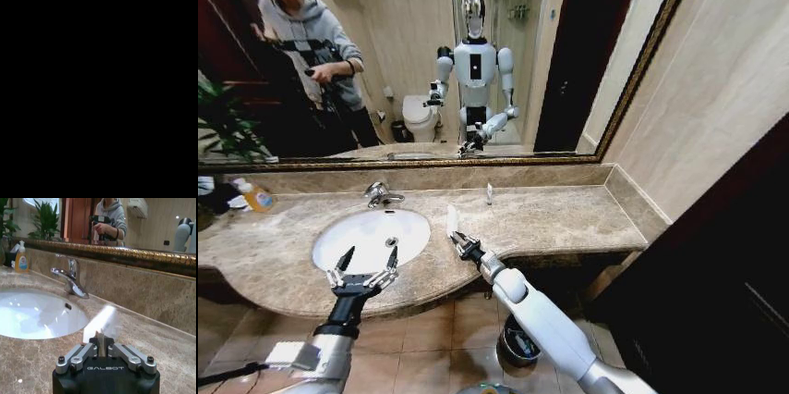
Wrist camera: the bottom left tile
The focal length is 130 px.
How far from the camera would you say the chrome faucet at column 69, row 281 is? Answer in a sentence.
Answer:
The depth of the chrome faucet at column 69, row 281 is 56.1 cm.
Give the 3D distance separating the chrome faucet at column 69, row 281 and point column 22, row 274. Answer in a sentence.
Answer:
As the crow flies, the chrome faucet at column 69, row 281 to point column 22, row 274 is 45.4 cm.
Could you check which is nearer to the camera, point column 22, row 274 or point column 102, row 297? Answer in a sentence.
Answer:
In this photo, of point column 22, row 274 and point column 102, row 297, the one closer to the camera is point column 102, row 297.
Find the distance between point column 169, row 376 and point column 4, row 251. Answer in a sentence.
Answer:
The distance separating point column 169, row 376 and point column 4, row 251 is roughly 119.6 cm.
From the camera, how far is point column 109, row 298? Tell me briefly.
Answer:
The depth at point column 109, row 298 is 58.8 cm.
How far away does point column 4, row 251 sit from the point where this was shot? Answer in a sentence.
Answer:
From the viewpoint of this photo, point column 4, row 251 is 99.9 cm away.
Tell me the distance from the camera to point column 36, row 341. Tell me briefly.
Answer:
The depth at point column 36, row 341 is 25.7 cm.
